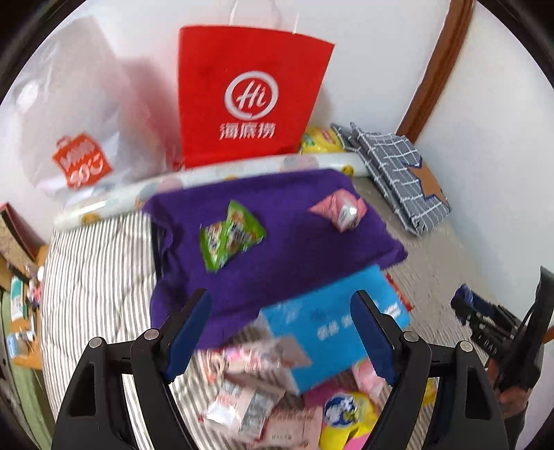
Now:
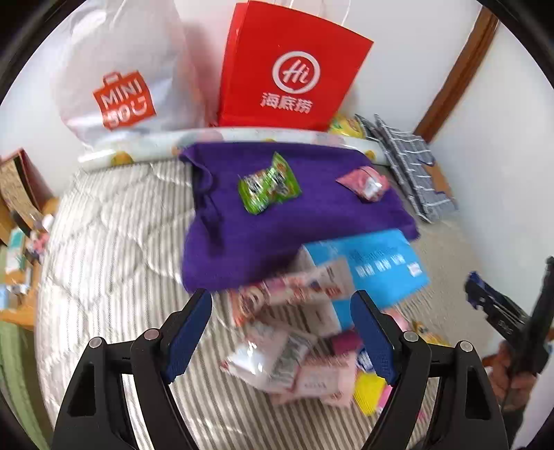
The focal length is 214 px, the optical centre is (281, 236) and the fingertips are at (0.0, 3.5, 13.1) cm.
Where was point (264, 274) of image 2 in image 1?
[228, 336]
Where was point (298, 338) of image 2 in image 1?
[265, 394]
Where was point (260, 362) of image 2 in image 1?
[231, 415]
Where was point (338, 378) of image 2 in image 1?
[304, 430]
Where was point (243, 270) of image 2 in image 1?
[210, 331]
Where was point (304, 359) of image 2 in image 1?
[271, 413]
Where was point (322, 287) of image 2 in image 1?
[276, 358]
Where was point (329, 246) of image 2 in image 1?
[286, 310]
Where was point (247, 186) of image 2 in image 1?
[207, 240]
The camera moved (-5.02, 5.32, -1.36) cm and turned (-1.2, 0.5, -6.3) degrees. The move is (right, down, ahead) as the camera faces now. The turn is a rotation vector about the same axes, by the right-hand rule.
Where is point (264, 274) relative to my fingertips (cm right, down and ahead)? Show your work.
Same point in image 1: (228, 336)
Lens distortion: too large to triangulate
Depth ≈ 21.7 cm
Right of the camera = (x - centre x) * depth / focal length = (264 - 281) * 21.7 / 214 = -1.7 cm
Down from the camera = (y - centre y) * depth / focal length = (274 - 236) * 21.7 / 214 = 3.9 cm
Offset = (right, down, depth) - fingertips = (-1.7, 3.9, 21.7) - (0.0, 3.5, 13.1) = (-1.7, 0.4, 8.6) cm
Is that point where the fingertips would close? no
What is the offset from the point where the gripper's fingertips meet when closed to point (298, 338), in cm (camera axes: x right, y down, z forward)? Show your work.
Same point in image 1: (265, 394)
Lens distortion: too large to triangulate
Depth ≈ 18.5 cm
Right of the camera ≈ 1.6 cm
Down from the camera ≈ 9.7 cm
Offset = (right, down, depth) - fingertips = (1.6, 9.7, 18.5) - (0.0, 3.5, 13.1) = (1.6, 6.2, 5.4) cm
Is that point where the fingertips would close? no
